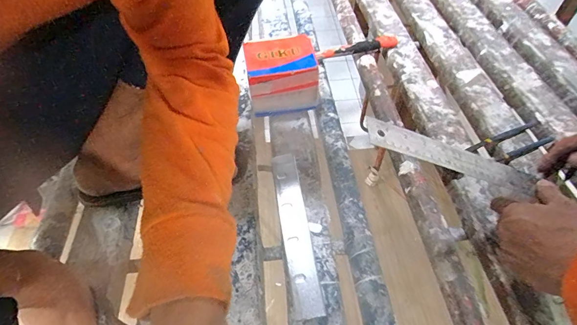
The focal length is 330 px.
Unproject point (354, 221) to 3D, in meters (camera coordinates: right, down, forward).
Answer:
(0.098, 0.088, 0.494)

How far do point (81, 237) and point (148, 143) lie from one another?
1.082 feet

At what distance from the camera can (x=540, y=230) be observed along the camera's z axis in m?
0.350

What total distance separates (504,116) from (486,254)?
11.56 inches

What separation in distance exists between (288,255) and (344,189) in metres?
0.153

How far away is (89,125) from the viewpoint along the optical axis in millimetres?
435

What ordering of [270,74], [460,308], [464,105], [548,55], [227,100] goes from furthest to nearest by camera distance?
[548,55]
[464,105]
[270,74]
[460,308]
[227,100]

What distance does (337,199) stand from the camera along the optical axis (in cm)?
53.1

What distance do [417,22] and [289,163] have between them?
0.536 m

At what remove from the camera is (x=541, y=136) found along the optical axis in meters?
0.619

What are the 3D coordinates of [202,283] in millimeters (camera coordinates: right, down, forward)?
(-48, 68, 187)

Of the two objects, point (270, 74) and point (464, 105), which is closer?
point (270, 74)

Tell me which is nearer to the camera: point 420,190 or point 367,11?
point 420,190

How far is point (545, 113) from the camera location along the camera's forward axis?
2.123 ft

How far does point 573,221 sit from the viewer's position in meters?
0.343

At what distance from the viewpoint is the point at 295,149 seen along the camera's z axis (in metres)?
0.586

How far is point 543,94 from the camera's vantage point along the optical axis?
2.230 ft

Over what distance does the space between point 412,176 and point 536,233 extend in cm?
20.0

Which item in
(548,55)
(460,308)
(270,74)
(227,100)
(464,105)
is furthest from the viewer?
(548,55)

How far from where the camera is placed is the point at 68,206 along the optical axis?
0.534 metres

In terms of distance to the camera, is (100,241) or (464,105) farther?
(464,105)

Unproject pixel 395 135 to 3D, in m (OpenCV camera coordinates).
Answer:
(0.110, -0.028, 0.341)

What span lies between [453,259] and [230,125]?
36.4 centimetres
